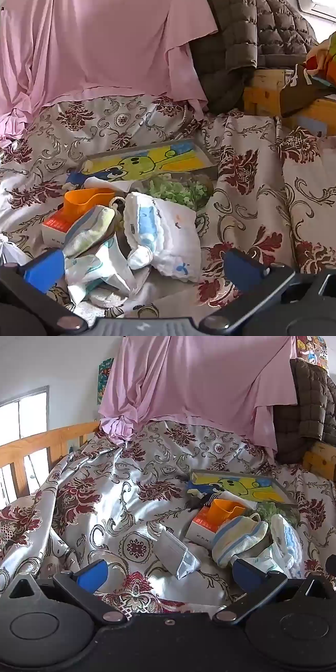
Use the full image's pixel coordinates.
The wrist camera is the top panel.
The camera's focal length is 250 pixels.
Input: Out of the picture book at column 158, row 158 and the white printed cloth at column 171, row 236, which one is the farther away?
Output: picture book
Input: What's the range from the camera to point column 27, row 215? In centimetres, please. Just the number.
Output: 46.7
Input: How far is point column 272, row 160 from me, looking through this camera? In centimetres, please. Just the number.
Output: 47.9
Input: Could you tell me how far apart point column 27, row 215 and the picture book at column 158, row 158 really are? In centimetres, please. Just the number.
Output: 41.0
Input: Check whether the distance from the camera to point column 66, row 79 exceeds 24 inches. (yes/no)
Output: yes
